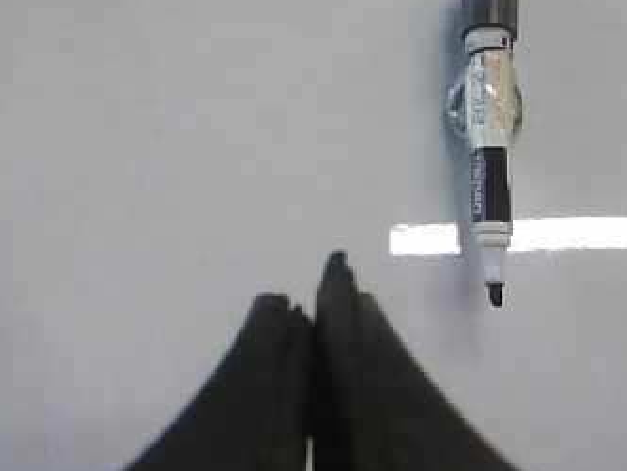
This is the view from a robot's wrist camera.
Camera distance of the spot at pixel (331, 363), in cm? -> about 10.2 cm
Depth to the spot at pixel (310, 196), please. Use cm. -> about 37.7 cm
Determine whether the spot at pixel (399, 168) is located at a distance greater than 90 cm from the camera. -> nope
Give the depth of the spot at pixel (211, 160) relative to the camera. Use cm. -> about 38.0 cm
